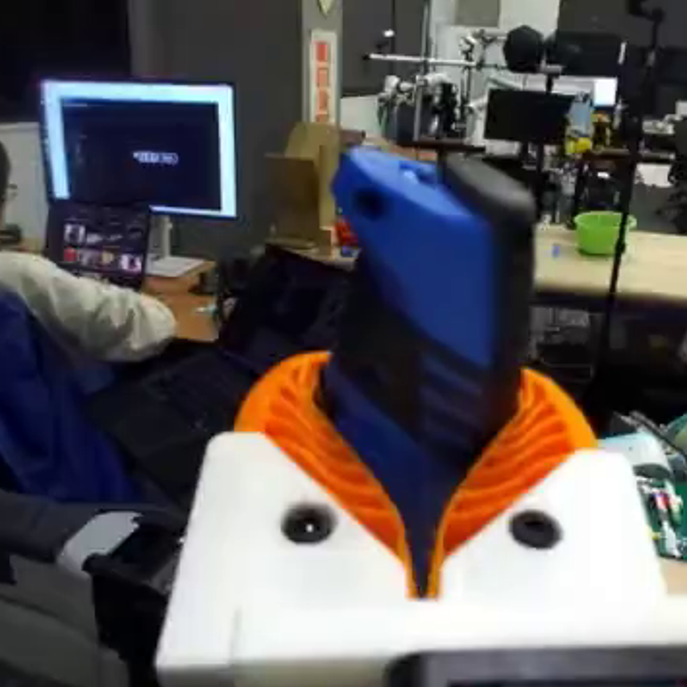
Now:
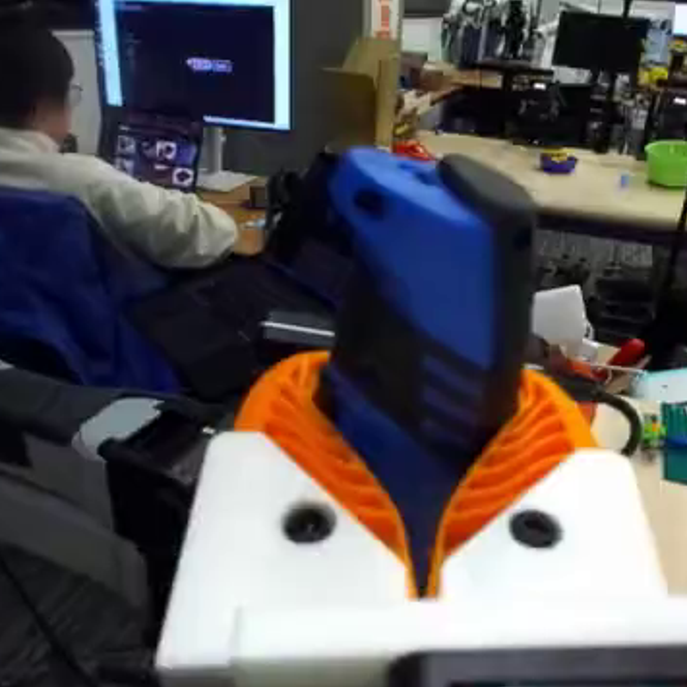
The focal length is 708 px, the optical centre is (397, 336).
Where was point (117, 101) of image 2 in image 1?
[63, 194]
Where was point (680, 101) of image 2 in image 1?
[602, 175]
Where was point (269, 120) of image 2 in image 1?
[216, 208]
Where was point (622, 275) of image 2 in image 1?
[562, 337]
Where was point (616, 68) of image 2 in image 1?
[544, 140]
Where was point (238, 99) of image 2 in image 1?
[185, 189]
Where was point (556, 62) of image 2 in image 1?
[488, 136]
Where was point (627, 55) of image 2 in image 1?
[553, 127]
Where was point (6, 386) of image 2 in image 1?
out of view
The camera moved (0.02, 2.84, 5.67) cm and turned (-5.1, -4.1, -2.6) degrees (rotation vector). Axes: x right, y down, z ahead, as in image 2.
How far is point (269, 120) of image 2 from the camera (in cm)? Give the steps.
Match in image 1: (216, 208)
Lens distortion: small
Corrected for the turn = (216, 208) rotated by (5.1, 4.1, 2.6) degrees = (273, 137)
Parallax in y = 137 - 120 = 17 px
Pixels from centre = 137 - 336 = -199 px
Depth = (focal length · move down - pixels from centre · move ahead) / parallax = (708 · 2.84 - (-199) · 5.67) / 17 = (2010.72 - (-1128.33)) / 17 = 3139.05 / 17 = 184.7 cm
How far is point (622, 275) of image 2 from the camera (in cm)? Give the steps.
Match in image 1: (562, 337)
Lens distortion: small
Corrected for the turn = (562, 337) rotated by (5.1, 4.1, 2.6) degrees = (618, 282)
Parallax in y = 282 - 275 = 7 px, too small to triangulate
Estimated depth ≈ 274.9 cm
